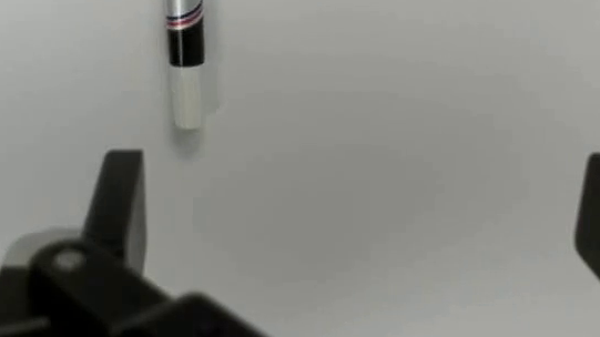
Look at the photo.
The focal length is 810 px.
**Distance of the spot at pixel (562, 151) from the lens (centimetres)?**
About 39.3cm from the camera.

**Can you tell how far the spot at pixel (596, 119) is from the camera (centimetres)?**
38.9cm or so.

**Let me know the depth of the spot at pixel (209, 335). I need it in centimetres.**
It's about 9.4cm away.

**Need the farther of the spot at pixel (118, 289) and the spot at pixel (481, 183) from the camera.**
It's the spot at pixel (481, 183).

